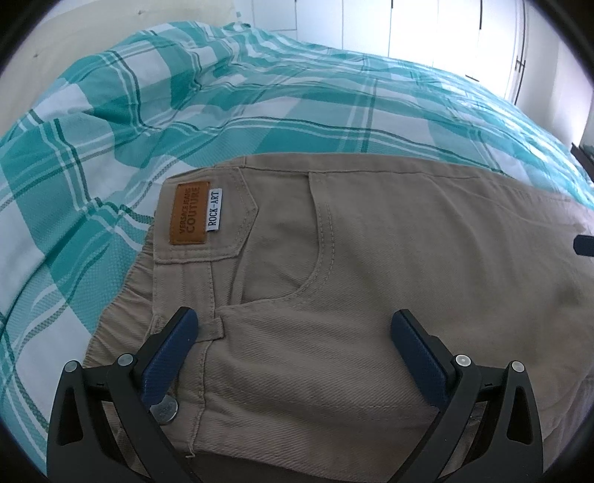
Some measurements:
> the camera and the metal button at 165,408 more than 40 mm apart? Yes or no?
Yes.
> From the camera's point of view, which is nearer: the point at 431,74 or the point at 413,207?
Pretty sure it's the point at 413,207.
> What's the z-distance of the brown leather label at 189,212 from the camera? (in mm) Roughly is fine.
137 mm or so.
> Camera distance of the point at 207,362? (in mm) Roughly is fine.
Its depth is about 90 mm.
